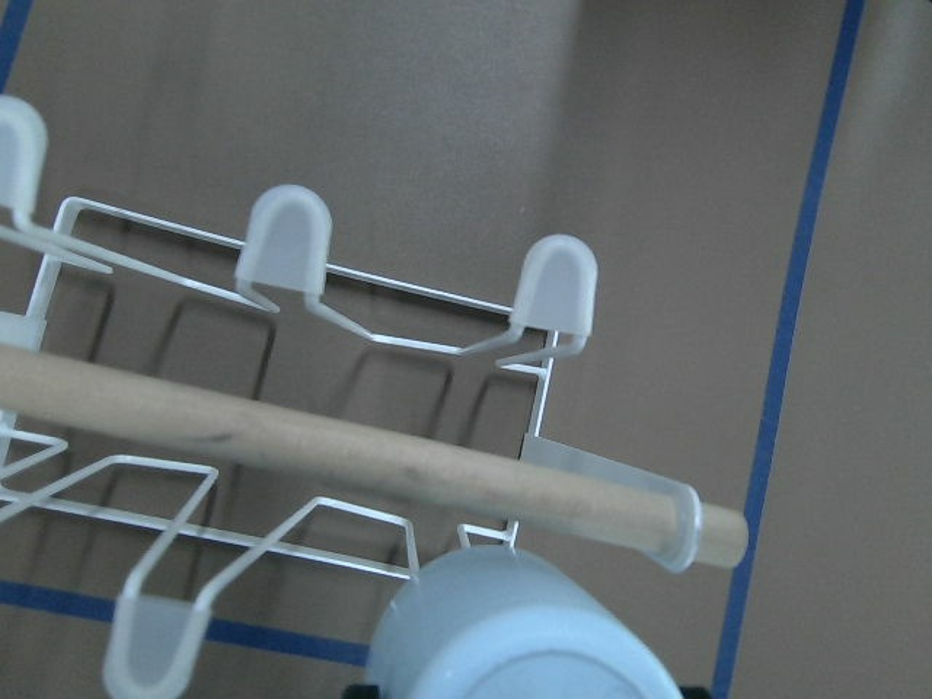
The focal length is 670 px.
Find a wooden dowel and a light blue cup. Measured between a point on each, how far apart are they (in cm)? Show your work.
Wooden dowel: at (56, 389), depth ≈ 13.6 cm
Light blue cup: at (492, 625), depth ≈ 13.5 cm
Offset in the image plane ≈ 10.0 cm
Depth offset = 13.6 - 13.5 = 0.1 cm
Straight-line distance = √(offset in the image plane² + depth offset²) = √(10.0² + 0.1²) = 10.0 cm
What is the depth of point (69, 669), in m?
0.291
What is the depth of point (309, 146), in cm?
32.1
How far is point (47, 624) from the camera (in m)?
0.290
